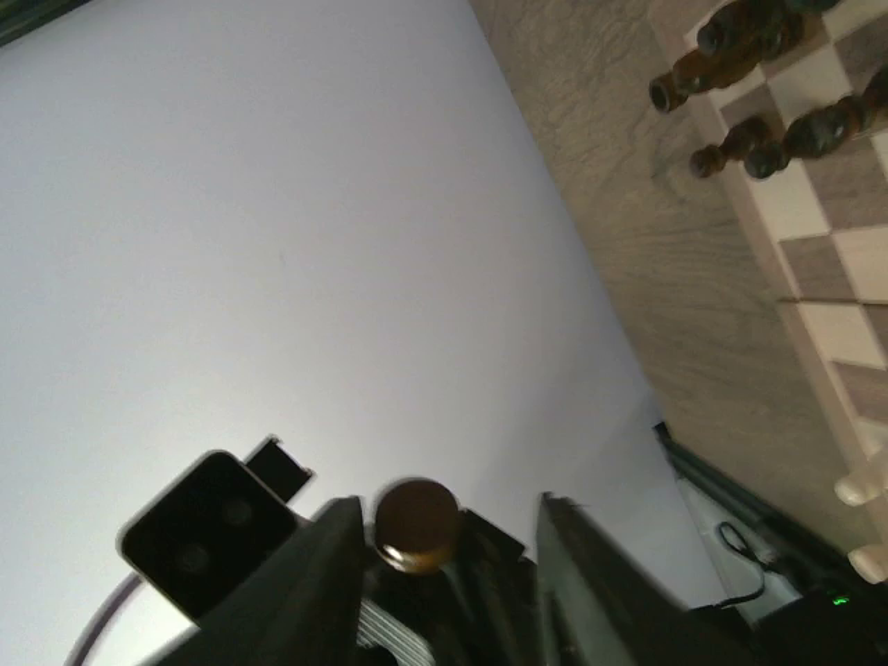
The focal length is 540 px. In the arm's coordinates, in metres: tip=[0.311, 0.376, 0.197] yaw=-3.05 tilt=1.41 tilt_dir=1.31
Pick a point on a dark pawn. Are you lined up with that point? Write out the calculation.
Dark pawn: at (747, 135)
Where the gripper would land if it went straight down: (450, 528)
Error right in the image ≈ -0.045 m, after correcting for the viewing angle (in raw pixels, the point is right of the landing spot)
Error up in the image ≈ -0.114 m, after correcting for the viewing angle (in raw pixels, the point is above the landing spot)
Image right, in the arm's axes = (cos(yaw), sin(yaw)) = (cos(-3.05), sin(-3.05)) = (-0.996, -0.091)
Image up, in the arm's axes = (-sin(yaw), cos(yaw)) = (0.091, -0.996)
Move = error right · image right + error up · image up = -0.045 · (-0.996, -0.091) + (-0.114) · (0.091, -0.996) = (0.034, 0.118) m
Target = tip + move = (0.311, 0.376) + (0.034, 0.118) = (0.345, 0.494) m
Length of the move = √(0.034² + 0.118²) = 0.123 m
Lined up (within 0.02 m)? 0.123 ≥ 0.02, so no
